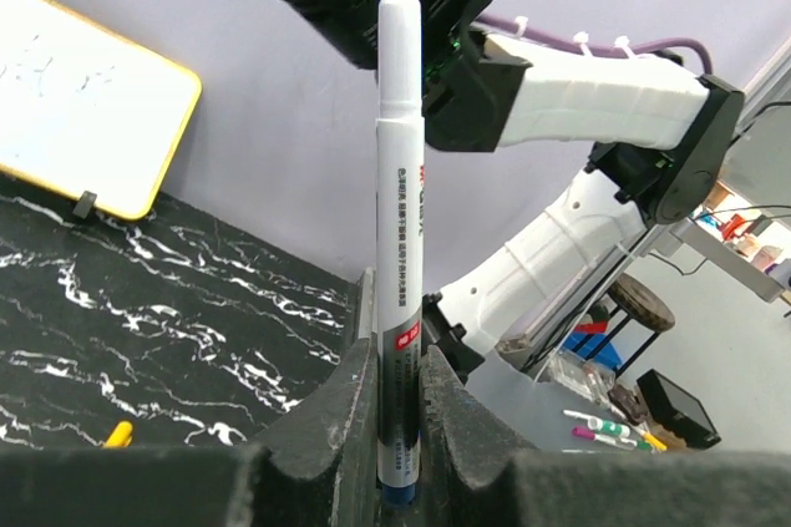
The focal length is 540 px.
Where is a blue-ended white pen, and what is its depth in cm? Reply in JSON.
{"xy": [399, 123], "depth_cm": 10.7}
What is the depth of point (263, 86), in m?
0.671
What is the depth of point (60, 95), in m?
0.567
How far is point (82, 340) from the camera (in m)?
0.454
